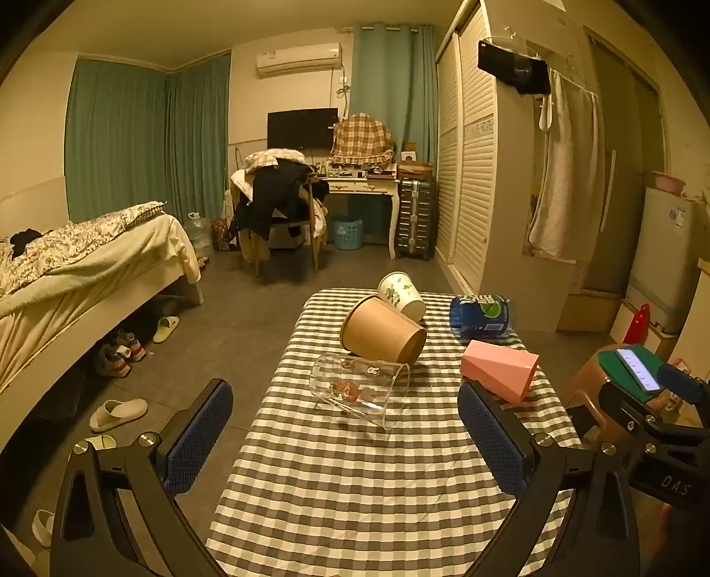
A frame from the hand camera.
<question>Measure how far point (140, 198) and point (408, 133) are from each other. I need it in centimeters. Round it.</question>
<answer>301 centimetres</answer>
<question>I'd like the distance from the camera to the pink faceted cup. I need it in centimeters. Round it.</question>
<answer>28 centimetres</answer>
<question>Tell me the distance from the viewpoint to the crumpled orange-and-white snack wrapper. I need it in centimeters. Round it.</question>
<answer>Crumpled orange-and-white snack wrapper not visible</answer>
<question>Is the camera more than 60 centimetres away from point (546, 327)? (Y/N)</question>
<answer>Y</answer>
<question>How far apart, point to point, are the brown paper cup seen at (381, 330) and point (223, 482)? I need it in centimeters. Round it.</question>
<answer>71 centimetres</answer>
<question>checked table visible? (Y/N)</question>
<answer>Y</answer>
